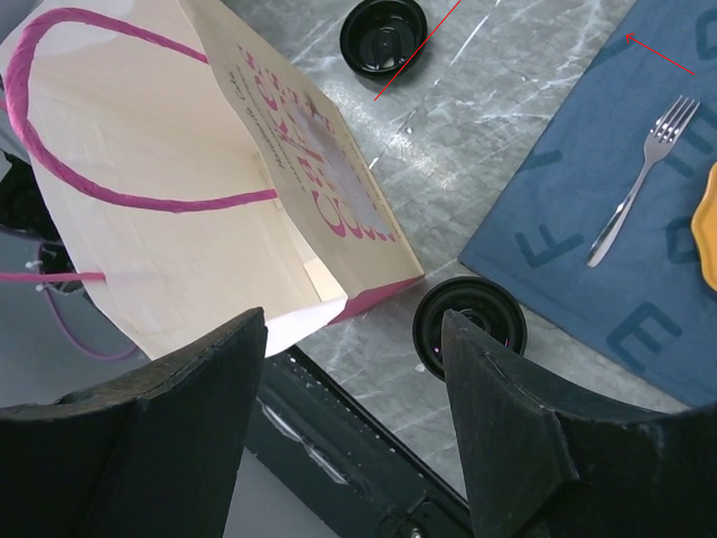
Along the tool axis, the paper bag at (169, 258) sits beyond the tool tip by 4.3 inches.
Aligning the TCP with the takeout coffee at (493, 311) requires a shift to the right.
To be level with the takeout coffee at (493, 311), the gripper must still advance 4.3 inches.
